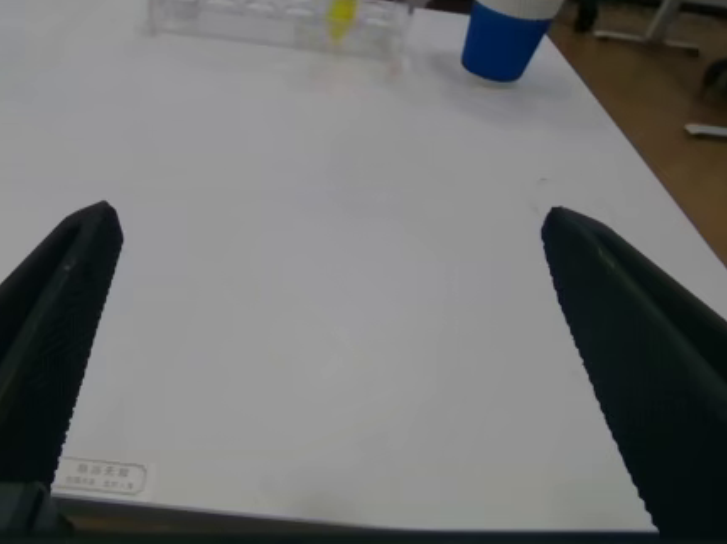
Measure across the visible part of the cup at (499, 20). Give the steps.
True span ≈ 6.4 cm
Endpoints: (472, 15), (546, 30)
Span in the image = √((546 − 472)² + (30 − 15)²) = 76 px
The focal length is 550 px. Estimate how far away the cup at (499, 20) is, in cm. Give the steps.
Distance from the camera = focal length × true span / span in the image = 550 × 6.4 / 76 = 46.3 cm
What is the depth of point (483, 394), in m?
0.267
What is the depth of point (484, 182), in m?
0.398
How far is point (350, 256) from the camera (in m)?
0.326
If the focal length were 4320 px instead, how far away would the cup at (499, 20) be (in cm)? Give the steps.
Distance from the camera = focal length × true span / span in the image = 4320 × 6.4 / 76 = 363.8 cm
